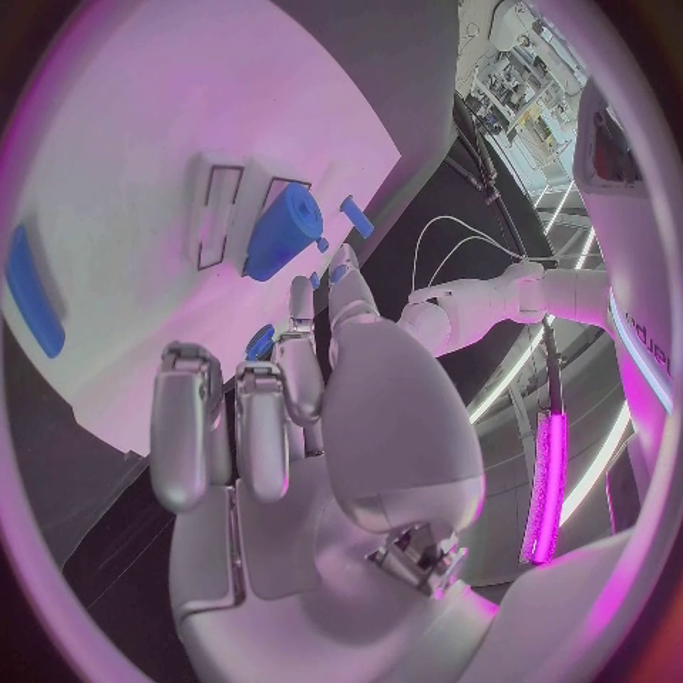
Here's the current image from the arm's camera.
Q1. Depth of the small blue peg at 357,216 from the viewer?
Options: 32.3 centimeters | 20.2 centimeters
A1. 20.2 centimeters

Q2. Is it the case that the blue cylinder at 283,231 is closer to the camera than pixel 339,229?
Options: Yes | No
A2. Yes

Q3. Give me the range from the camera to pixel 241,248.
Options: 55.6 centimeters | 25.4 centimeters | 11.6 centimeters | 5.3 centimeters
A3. 11.6 centimeters

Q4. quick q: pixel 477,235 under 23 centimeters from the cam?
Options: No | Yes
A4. No

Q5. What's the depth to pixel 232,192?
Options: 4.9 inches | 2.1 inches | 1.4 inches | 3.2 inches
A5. 3.2 inches

